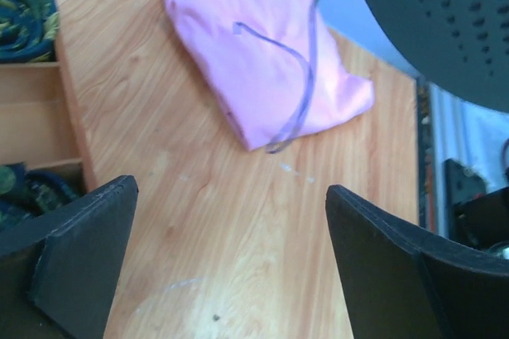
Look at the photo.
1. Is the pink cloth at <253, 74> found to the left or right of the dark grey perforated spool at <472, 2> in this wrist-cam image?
left
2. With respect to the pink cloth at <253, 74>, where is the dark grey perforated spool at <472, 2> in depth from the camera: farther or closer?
closer
